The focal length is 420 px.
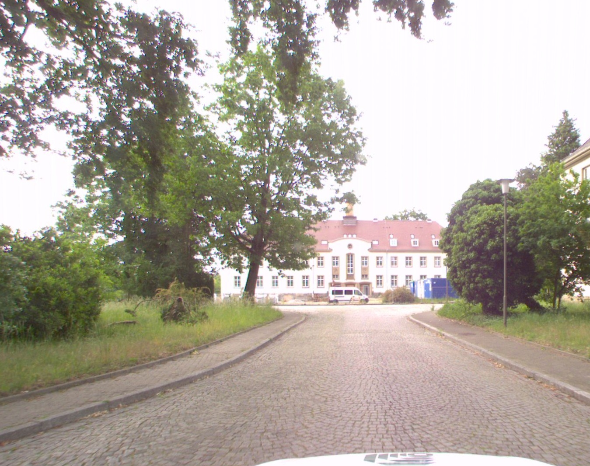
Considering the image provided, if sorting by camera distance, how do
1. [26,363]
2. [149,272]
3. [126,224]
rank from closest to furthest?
[26,363]
[149,272]
[126,224]

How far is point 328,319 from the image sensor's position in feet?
83.7

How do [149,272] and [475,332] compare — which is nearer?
[475,332]

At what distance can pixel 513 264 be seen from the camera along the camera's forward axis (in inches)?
660

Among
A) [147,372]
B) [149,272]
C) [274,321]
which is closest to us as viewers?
[147,372]

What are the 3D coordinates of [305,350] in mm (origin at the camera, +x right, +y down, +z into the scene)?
(357, 3260, 11863)

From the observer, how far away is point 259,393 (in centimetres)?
668

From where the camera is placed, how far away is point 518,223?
16.2m

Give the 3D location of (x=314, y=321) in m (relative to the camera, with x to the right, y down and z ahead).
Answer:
(1.26, 5.04, 24.53)

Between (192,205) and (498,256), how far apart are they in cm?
1844

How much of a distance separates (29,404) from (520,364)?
8.38 metres

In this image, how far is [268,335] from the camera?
15.9m

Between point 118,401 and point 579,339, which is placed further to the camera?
point 579,339

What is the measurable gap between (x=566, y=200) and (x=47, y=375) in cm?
1822

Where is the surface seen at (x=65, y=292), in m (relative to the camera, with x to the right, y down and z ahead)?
(-6.50, 1.84, 14.30)

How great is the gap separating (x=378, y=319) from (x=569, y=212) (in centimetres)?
1171

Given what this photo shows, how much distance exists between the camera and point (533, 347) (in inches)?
397

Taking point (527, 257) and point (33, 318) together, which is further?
point (527, 257)

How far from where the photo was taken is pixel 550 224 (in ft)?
48.5

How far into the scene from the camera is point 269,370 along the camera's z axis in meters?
9.03

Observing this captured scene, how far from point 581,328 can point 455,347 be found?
3831 millimetres

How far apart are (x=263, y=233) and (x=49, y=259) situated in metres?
15.1

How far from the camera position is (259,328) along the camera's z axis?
18871mm
